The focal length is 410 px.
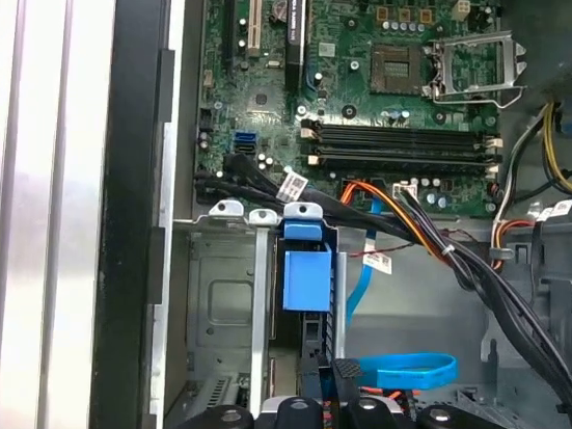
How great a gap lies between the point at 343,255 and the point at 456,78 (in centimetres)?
22.6

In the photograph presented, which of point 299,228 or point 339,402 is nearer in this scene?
point 339,402

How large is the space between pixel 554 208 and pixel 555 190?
0.094 m

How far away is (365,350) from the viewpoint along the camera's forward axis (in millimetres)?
335

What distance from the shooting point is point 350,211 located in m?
0.261

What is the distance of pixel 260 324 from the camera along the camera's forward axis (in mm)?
183

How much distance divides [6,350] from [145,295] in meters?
0.244

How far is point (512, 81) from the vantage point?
12.28 inches

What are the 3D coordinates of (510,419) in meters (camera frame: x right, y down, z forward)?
(0.163, 0.149, 0.288)

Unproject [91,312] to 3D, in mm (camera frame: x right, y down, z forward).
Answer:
(-156, 79, 333)

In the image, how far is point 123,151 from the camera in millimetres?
168

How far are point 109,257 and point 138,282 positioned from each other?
0.050 ft

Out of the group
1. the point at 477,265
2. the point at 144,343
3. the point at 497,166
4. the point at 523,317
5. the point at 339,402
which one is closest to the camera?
the point at 339,402

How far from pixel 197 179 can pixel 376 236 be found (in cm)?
13.5

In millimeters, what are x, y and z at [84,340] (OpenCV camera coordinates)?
(-161, 101, 331)

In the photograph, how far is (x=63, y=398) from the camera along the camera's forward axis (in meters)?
0.328

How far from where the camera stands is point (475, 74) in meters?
0.337

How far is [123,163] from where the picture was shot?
16.8cm

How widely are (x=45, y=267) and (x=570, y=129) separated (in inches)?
17.97

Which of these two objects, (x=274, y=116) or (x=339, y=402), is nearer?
(x=339, y=402)

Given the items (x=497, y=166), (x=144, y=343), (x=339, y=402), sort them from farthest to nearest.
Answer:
(x=497, y=166) → (x=144, y=343) → (x=339, y=402)

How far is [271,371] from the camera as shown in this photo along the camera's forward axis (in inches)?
7.23

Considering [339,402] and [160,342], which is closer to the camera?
[339,402]
